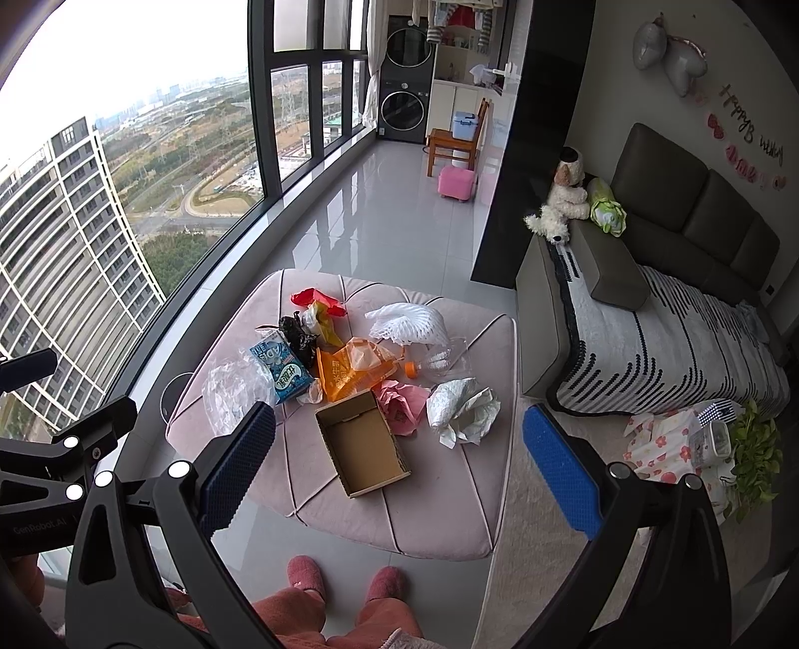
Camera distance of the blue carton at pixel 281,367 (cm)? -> 56.3 centimeters
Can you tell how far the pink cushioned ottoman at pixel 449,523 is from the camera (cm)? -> 42.7 centimeters
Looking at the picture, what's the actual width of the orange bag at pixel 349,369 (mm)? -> 99 millimeters
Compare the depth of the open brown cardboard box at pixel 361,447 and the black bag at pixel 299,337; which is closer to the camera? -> the open brown cardboard box
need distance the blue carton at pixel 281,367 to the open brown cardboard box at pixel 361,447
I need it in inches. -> 8.5 inches
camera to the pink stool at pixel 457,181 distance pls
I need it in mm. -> 2197 millimeters
